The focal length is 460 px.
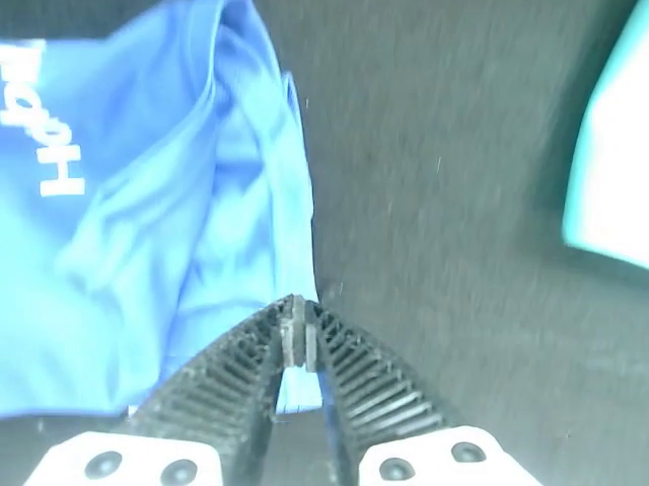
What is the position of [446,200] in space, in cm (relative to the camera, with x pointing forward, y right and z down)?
(21.0, 5.8, -1.6)

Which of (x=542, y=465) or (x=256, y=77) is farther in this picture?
(x=542, y=465)

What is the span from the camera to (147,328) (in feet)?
0.644

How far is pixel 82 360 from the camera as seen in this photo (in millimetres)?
200

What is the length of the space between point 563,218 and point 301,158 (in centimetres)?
12.2

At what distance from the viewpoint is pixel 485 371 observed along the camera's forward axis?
0.225 meters

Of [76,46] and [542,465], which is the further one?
[542,465]

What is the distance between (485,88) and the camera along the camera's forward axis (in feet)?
0.659

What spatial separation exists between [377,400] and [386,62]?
0.506 feet

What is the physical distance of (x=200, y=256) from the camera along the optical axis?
0.206 meters

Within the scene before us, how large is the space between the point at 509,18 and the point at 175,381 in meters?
0.192

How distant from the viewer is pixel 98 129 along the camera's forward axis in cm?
19.6

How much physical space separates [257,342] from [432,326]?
0.133m

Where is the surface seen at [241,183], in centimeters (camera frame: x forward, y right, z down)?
(20.2, -3.4, -2.3)

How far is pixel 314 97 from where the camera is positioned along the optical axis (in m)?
0.203

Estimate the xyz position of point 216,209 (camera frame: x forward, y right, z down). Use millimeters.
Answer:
(203, -45, -12)

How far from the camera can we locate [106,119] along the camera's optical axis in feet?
0.642

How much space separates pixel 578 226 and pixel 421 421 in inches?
5.71

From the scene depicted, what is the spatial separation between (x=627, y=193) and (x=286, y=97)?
0.141 m

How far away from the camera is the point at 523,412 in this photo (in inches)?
9.02
